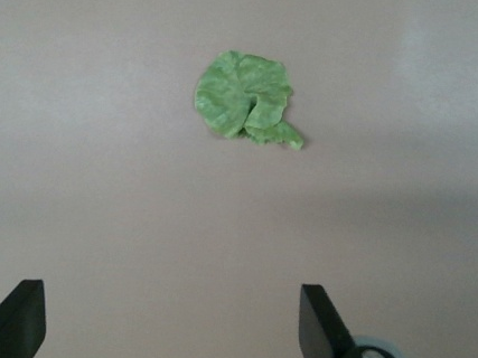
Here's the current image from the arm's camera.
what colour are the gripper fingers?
black or dark grey
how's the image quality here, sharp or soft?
a bit soft and grainy
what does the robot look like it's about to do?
probably pick up the leafy item
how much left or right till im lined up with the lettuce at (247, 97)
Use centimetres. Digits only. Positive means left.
-6.6
